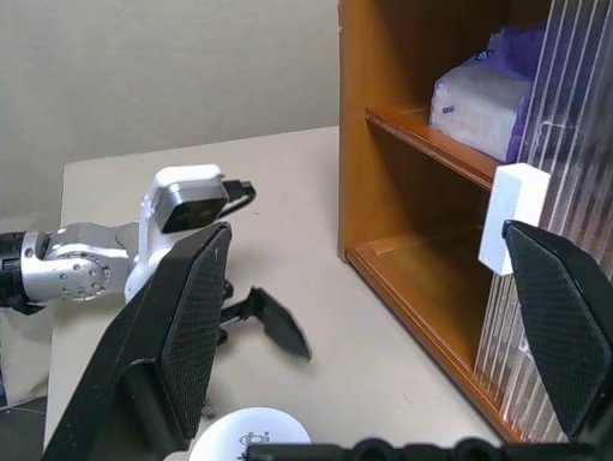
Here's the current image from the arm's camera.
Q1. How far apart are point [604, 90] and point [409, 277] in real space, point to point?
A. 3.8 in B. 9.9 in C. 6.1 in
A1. B.

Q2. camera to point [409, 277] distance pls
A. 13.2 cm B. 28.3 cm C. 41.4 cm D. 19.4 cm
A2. C.

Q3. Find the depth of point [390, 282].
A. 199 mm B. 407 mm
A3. B.

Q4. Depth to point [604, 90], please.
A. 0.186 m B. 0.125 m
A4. A.

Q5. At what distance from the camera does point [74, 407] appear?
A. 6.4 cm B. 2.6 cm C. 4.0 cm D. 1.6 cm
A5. A.

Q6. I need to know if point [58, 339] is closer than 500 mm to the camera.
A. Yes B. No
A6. A.

